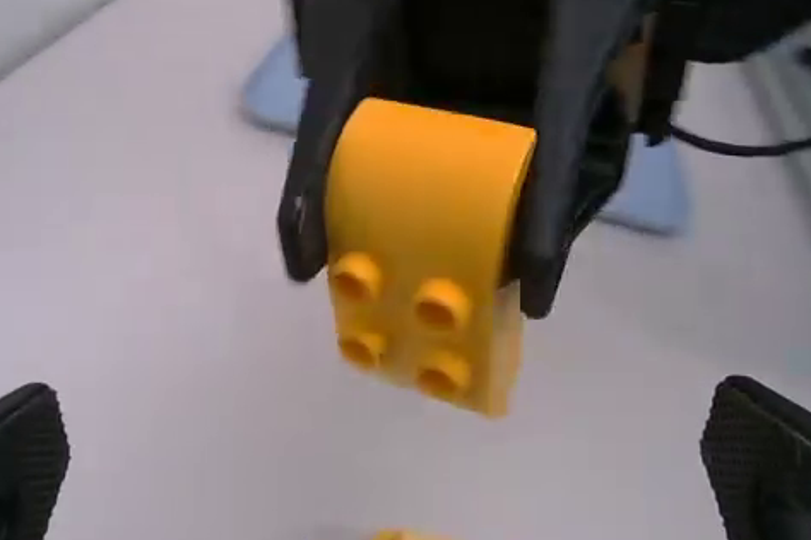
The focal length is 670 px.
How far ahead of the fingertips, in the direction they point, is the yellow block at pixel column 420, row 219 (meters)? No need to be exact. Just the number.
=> 0.02
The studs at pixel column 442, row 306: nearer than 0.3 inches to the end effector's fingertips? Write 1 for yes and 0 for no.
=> 0
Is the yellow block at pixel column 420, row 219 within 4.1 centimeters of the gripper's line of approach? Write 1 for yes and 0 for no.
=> 1
